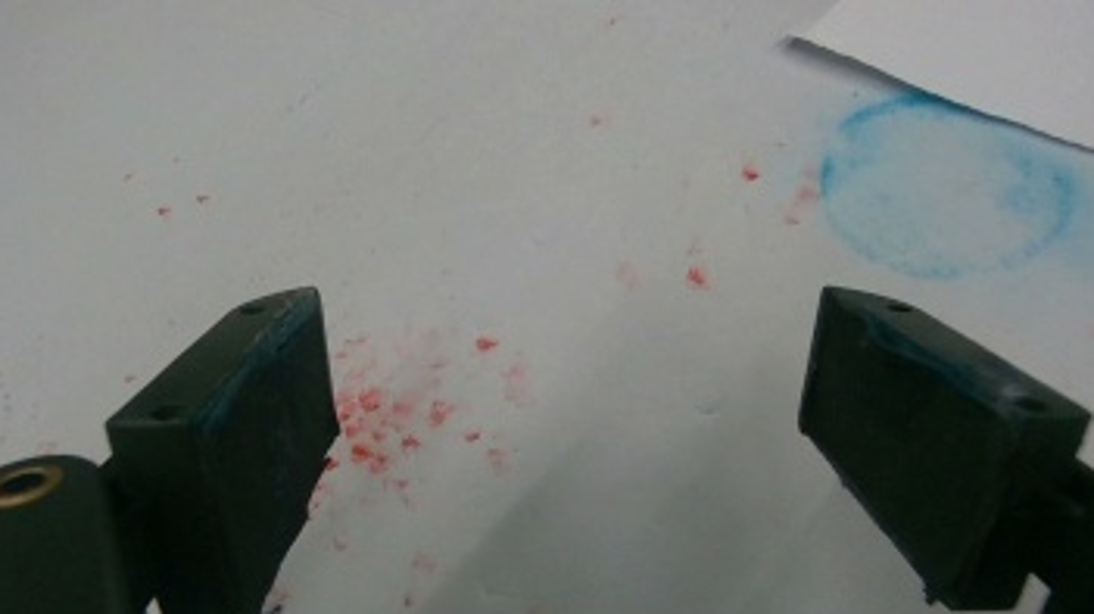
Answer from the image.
**8 cm wide hole, the faint blue circular stain pass or not**
Yes.

**Estimate the camera's range to the faint blue circular stain.**
13.6 cm.

